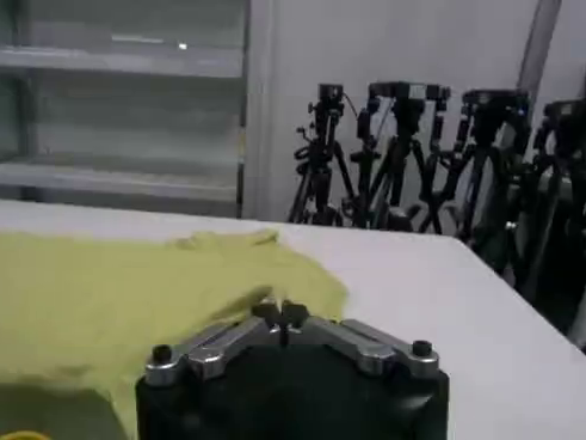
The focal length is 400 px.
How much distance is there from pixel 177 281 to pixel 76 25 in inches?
56.26

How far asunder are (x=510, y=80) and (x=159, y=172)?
1.481m

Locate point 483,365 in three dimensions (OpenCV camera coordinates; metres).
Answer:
(0.192, 0.146, 0.405)

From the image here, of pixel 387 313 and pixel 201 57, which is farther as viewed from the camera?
pixel 201 57

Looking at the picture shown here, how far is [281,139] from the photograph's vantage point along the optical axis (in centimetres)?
173.0

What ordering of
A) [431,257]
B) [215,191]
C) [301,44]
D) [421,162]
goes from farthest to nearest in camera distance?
[301,44] > [421,162] > [215,191] > [431,257]

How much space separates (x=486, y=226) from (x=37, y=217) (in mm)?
1273

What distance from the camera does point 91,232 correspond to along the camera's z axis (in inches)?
25.63

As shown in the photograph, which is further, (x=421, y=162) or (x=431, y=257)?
(x=421, y=162)

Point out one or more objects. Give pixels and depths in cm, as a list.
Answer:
- shirt [87, 305]: 42.9 cm

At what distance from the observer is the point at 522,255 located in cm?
137.1

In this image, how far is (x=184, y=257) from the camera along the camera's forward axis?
57.8cm

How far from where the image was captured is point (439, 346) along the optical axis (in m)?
0.429

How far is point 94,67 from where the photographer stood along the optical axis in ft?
3.693

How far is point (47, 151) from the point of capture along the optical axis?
5.123ft

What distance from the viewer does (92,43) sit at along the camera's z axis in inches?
58.33

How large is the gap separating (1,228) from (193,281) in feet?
1.281

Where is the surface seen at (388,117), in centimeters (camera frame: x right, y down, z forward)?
(32.7, -35.1, 139.0)
